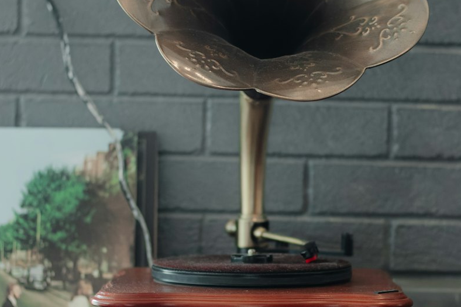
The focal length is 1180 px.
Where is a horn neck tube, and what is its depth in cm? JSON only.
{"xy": [252, 166], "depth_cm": 151.7}
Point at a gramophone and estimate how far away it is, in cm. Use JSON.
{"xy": [270, 303], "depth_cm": 135.5}
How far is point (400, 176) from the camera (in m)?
1.742
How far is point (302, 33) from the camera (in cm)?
152.6
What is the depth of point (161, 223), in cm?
173.4
